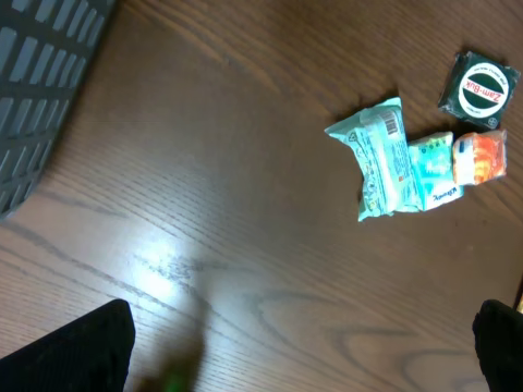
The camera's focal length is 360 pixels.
Q: Relative to my gripper, is the teal packet located at (369, 131) on the left or the right?
A: right
Q: Which way should you move, and how far in each direction, so you point directly at the grey slotted basket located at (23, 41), in inches? No need to be exact.
A: left: 6 inches / up: 3 inches
Q: Right or left: which way to slide the gripper toward the snack bag located at (478, 147)?
A: right
